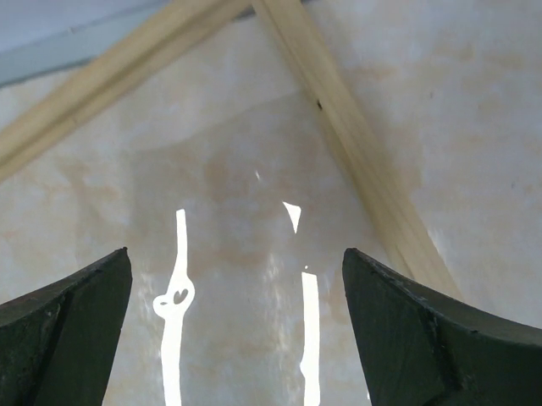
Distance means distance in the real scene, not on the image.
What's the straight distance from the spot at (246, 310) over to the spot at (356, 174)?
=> 3.8 inches.
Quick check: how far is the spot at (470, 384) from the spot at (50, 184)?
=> 9.8 inches.
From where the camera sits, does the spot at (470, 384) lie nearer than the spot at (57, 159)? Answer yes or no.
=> Yes.
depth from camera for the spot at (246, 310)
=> 8.3 inches.
